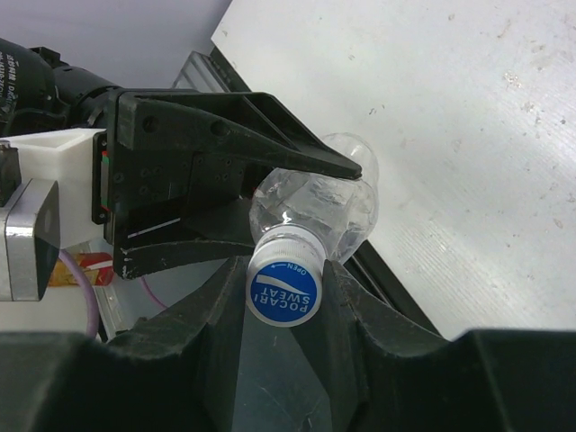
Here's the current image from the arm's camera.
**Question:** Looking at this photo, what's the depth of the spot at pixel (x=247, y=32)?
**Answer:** Estimated at 640 mm.

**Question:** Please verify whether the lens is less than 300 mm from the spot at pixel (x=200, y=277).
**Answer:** no

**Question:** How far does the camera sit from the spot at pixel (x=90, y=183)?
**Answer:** Maybe 191 mm.

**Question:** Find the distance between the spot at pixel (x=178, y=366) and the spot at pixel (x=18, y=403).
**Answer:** About 31 mm apart.

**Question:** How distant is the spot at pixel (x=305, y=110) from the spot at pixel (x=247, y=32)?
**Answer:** ~201 mm

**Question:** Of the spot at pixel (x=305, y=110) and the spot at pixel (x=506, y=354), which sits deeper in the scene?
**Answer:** The spot at pixel (x=305, y=110), I'd say.

